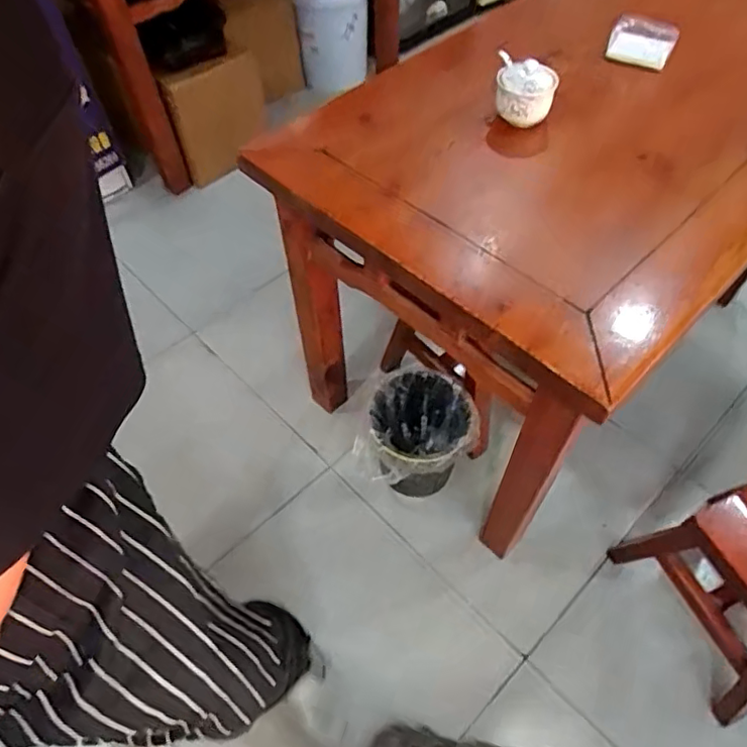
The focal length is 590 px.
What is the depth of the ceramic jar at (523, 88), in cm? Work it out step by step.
Edge pixels: (527, 58), (527, 128)
True size ≈ 11.4 cm
Size in pixels = 128 - 58 = 70 px
Distance = focal length · true size / size in pixels = 590 · 11.4 / 70 = 96.1 cm
